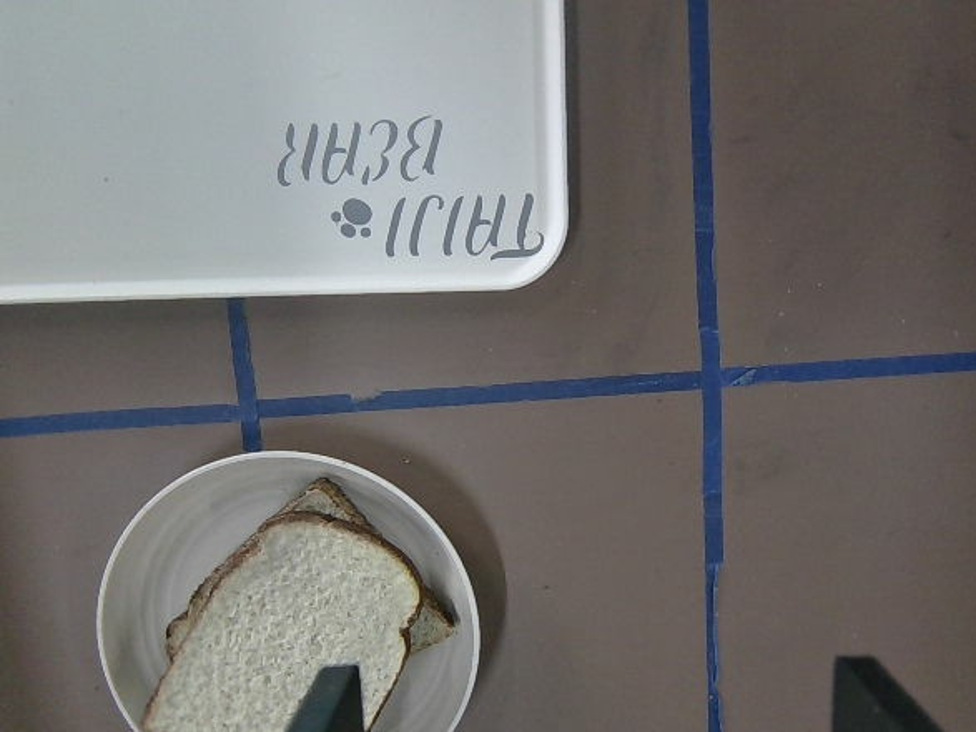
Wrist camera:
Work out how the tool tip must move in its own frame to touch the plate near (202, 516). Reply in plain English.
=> Measured from the fingertips in gripper coordinates, the plate near (202, 516) lies 7.4 inches to the left, 1.2 inches down and 9.6 inches forward.
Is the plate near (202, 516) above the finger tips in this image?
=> Yes.
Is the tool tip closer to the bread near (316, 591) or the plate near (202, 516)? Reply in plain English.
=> If you compare the bread near (316, 591) and the plate near (202, 516), the one nearest the gripper jaws is the bread.
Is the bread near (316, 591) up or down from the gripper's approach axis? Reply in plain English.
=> To aim directly at the bread near (316, 591), the end effector must shift, in its own frame, down.
